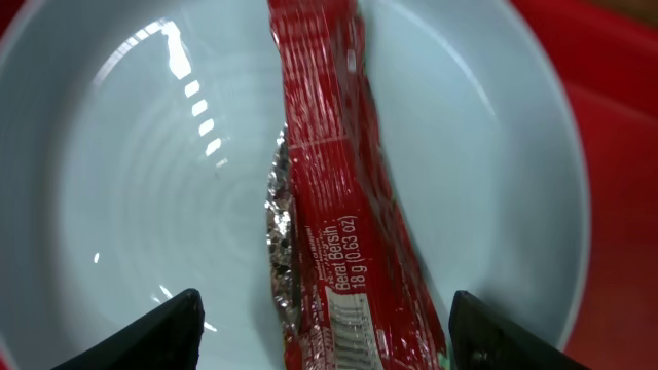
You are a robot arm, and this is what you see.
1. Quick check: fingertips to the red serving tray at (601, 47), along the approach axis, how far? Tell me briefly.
Approx. 3.3 centimetres.
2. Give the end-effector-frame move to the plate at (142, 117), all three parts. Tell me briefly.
Looks like 6.4 centimetres left, 4.4 centimetres up and 4.3 centimetres forward.
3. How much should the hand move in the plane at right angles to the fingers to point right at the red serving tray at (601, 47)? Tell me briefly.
8.0 centimetres right and 6.7 centimetres up in the tool frame.
